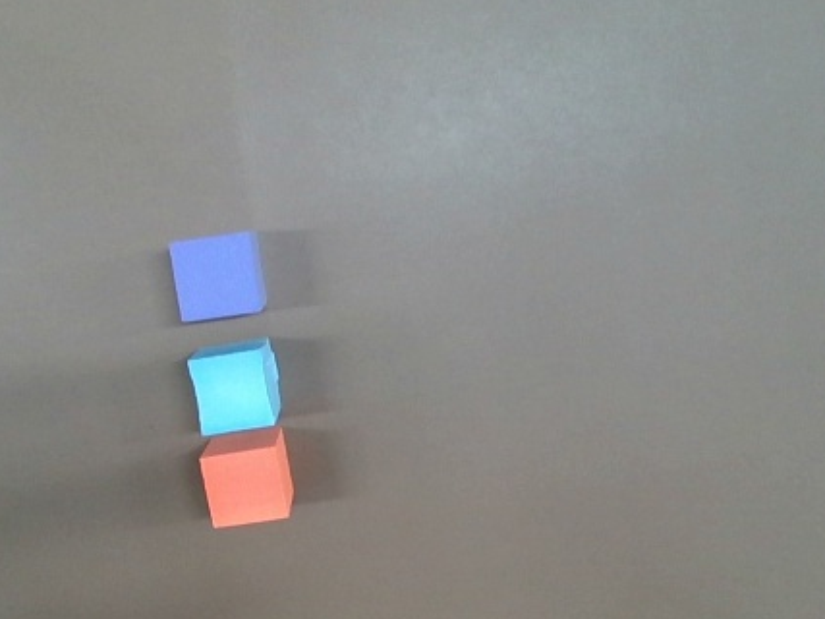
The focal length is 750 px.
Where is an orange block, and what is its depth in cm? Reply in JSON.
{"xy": [248, 488], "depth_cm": 59.2}
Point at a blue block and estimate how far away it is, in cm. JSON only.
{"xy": [232, 374], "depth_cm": 58.5}
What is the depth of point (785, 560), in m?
0.659
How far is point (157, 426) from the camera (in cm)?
64.5
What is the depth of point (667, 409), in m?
0.630
